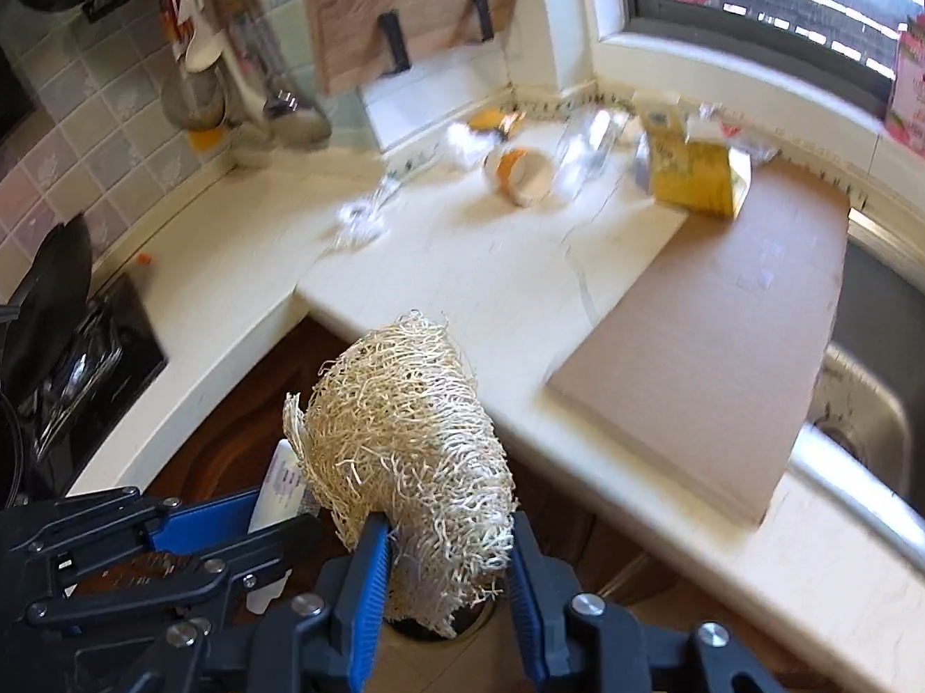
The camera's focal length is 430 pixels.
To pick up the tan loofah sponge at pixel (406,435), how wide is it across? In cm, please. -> 5.5 centimeters
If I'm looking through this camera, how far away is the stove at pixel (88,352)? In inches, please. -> 18.2 inches
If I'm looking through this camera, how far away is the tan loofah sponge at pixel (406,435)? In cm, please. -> 11.4 centimeters
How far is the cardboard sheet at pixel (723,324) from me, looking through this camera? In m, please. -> 0.261 meters
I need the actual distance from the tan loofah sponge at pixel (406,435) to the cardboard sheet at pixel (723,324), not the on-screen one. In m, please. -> 0.270 meters
